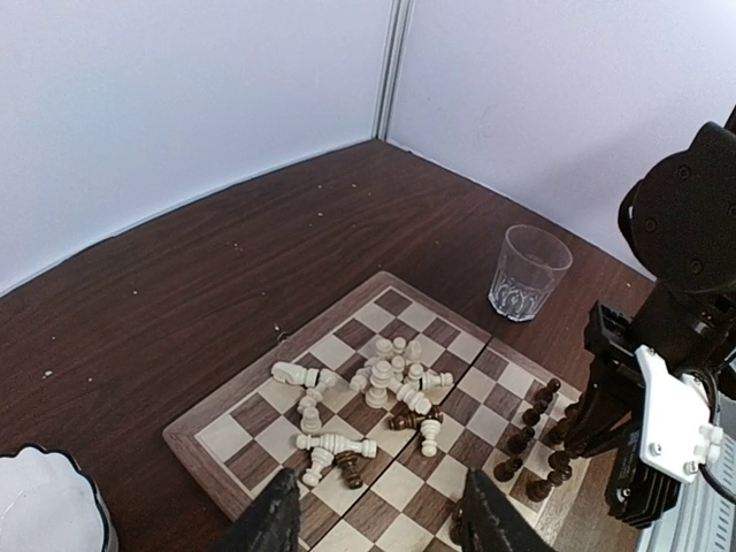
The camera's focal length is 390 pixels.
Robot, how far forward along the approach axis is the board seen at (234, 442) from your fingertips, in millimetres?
The board seen at (234, 442) is 127 mm ahead.
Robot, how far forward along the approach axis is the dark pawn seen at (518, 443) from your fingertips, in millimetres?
The dark pawn seen at (518, 443) is 146 mm ahead.
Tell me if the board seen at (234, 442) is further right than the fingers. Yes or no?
No
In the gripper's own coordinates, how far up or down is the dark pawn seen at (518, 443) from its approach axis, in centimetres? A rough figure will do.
For the arm to point straight at the dark pawn seen at (518, 443), its up/down shift in the gripper frame is 15 cm down.
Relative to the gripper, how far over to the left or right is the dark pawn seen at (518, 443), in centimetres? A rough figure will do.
Something like 11 cm right.
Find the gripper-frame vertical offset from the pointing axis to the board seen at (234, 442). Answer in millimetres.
The up/down offset of the board seen at (234, 442) from the tool axis, in the end effector's frame, is 127 mm down.
